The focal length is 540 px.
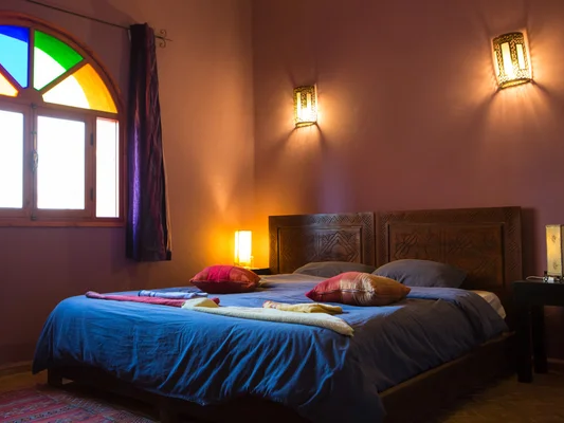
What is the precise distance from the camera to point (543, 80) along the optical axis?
370 cm

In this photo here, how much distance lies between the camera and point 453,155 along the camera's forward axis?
411 centimetres

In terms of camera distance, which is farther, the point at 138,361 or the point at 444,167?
the point at 444,167

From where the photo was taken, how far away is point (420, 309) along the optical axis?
2.68 meters

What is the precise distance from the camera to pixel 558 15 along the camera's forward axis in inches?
143

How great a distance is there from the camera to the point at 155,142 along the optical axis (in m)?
4.43

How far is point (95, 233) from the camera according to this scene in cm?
414

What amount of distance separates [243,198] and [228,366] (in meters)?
3.29

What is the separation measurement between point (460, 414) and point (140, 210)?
2.74 metres

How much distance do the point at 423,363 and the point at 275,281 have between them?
5.44ft

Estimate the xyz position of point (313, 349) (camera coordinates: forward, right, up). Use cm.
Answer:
(202, 12, -51)

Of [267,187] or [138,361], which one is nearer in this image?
[138,361]

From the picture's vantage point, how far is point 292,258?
4.91 meters

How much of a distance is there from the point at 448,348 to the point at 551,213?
1515 millimetres

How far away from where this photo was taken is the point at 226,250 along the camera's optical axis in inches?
207

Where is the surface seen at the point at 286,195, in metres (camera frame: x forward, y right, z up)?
(5.18, 0.04, 0.16)

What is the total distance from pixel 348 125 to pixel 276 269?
1459mm

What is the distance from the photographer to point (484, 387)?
3150 millimetres

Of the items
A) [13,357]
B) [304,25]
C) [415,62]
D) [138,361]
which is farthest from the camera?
[304,25]

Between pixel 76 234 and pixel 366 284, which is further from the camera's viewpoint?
pixel 76 234

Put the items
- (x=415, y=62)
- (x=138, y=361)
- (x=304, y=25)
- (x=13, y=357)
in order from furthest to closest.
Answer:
1. (x=304, y=25)
2. (x=415, y=62)
3. (x=13, y=357)
4. (x=138, y=361)

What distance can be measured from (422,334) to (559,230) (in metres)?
1.27

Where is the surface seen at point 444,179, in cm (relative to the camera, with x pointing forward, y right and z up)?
(414, 124, 25)
